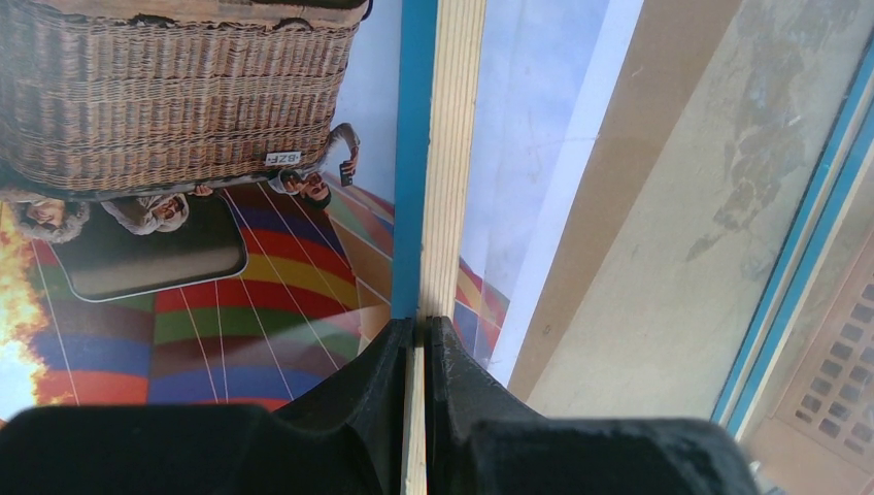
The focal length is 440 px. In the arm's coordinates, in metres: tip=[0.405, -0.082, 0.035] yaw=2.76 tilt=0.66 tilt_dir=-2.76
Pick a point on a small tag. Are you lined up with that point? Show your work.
Small tag: at (283, 159)
Where the gripper would land, going straight down: (399, 305)
Error right in the picture ≈ -0.034 m
Error up in the picture ≈ 0.056 m
Picture right, in the arm's axes = (cos(yaw), sin(yaw)) = (cos(2.76), sin(2.76)) = (-0.928, 0.372)
Picture up, in the arm's axes = (-sin(yaw), cos(yaw)) = (-0.372, -0.928)
Move = error right × picture right + error up × picture up = -0.034 × (-0.928, 0.372) + 0.056 × (-0.372, -0.928) = (0.011, -0.065) m
Goal = tip + move = (0.405, -0.082) + (0.011, -0.065) = (0.416, -0.147) m
Distance to move = √(0.011² + (-0.065)²) = 0.066 m
Lined up (within 0.02 m)? 0.066 ≥ 0.02, so no
